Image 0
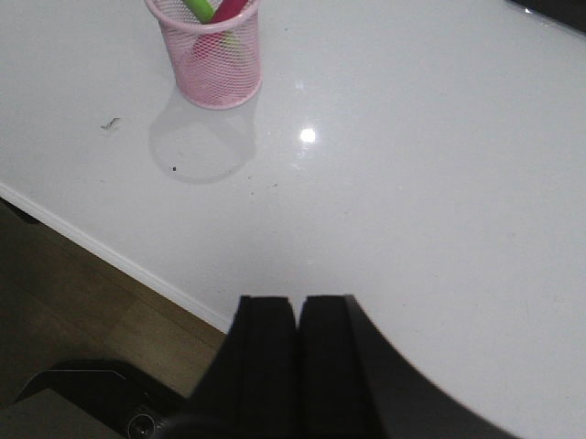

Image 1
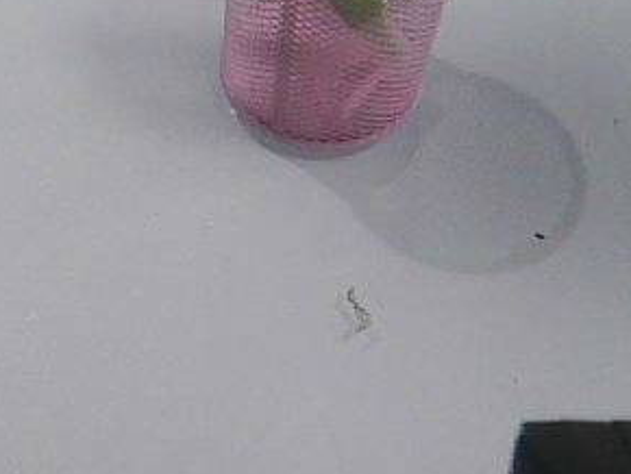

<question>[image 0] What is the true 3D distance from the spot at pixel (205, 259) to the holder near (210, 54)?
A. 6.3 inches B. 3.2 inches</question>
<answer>A. 6.3 inches</answer>
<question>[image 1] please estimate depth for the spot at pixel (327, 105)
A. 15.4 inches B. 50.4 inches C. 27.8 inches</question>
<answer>A. 15.4 inches</answer>
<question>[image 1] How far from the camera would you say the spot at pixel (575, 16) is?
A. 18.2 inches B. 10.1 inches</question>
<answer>A. 18.2 inches</answer>
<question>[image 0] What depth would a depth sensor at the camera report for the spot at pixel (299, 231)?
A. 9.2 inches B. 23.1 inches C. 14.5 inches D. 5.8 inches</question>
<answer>C. 14.5 inches</answer>
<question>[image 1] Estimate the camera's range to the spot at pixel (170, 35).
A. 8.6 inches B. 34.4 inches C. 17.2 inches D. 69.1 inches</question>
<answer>C. 17.2 inches</answer>
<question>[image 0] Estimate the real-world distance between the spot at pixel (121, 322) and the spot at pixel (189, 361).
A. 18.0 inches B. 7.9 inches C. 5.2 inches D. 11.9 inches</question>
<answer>B. 7.9 inches</answer>
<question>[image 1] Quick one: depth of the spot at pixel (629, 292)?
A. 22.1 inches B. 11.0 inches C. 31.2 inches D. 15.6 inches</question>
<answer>D. 15.6 inches</answer>
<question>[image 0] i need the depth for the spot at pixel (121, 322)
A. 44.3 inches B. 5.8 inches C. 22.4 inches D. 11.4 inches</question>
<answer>A. 44.3 inches</answer>
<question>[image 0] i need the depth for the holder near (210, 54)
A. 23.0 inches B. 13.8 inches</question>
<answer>B. 13.8 inches</answer>
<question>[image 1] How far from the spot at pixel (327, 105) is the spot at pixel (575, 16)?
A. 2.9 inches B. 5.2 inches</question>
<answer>B. 5.2 inches</answer>
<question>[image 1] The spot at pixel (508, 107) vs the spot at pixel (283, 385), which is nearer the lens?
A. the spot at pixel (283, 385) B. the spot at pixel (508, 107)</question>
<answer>A. the spot at pixel (283, 385)</answer>
